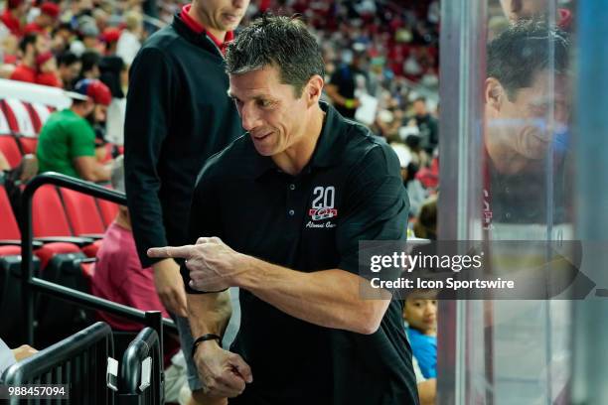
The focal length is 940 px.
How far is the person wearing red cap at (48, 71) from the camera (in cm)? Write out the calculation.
Endpoints: (48, 50), (48, 85)
Actual span ≈ 34.0 cm
Span in pixels = 85 − 50 = 35 px
Distance = focal length × actual span / span in pixels = 940 × 34.0 / 35 = 913.1 cm
